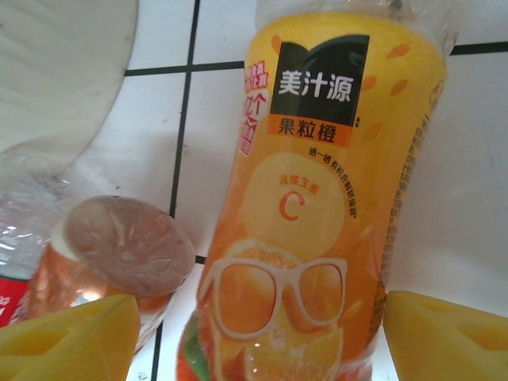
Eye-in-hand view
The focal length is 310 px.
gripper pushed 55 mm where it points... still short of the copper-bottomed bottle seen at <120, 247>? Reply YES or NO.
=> NO
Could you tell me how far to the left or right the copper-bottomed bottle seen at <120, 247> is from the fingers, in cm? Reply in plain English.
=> The sideways correction needed to align the end effector with the copper-bottomed bottle seen at <120, 247> is 5.1 cm left.
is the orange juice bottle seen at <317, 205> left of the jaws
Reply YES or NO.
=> NO
